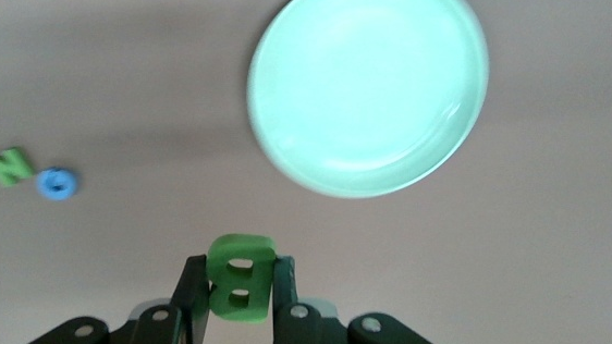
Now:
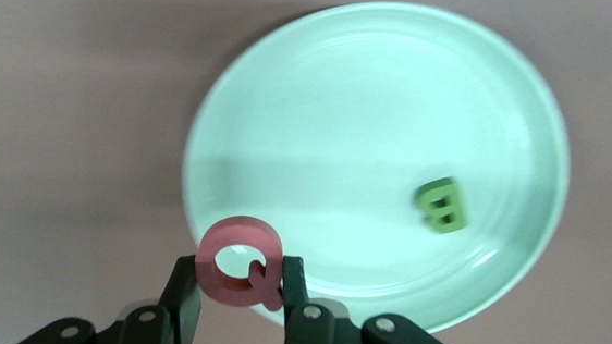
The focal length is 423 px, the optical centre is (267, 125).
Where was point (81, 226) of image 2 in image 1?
[176, 157]
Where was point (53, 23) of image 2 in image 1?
[145, 16]
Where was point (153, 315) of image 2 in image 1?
on the gripper
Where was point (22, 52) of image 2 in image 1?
[125, 40]
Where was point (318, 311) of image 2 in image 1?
on the gripper
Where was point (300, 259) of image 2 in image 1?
on the gripper
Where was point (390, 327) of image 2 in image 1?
on the gripper
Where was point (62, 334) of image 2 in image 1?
on the gripper
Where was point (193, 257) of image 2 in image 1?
on the gripper
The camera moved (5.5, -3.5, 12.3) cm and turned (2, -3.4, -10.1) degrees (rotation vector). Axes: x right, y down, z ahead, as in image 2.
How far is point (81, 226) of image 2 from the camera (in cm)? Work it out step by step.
Match in image 1: (176, 157)
Lens distortion: small
Without the rotation = (176, 157) rotated by (-2, 3.4, 10.1) degrees = (196, 157)
Disparity in x = 196 - 81 = 115 px
Pixels from centre = 196 - 267 = -71 px
Depth = (focal length × move right - pixels from centre × move ahead) / disparity = (423 × 5.5 - (-71) × 12.3) / 115 = (2326.5 - (-873.3)) / 115 = 3199.8 / 115 = 27.8 cm
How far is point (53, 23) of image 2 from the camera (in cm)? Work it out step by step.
Match in image 1: (145, 16)
Lens distortion: small
Without the rotation = (145, 16) rotated by (-2, 3.4, 10.1) degrees = (192, 16)
Disparity in x = 192 - 53 = 139 px
Pixels from centre = 192 - 267 = -75 px
Depth = (focal length × move right - pixels from centre × move ahead) / disparity = (423 × 5.5 - (-75) × 12.3) / 139 = (2326.5 - (-922.5)) / 139 = 3249 / 139 = 23.4 cm
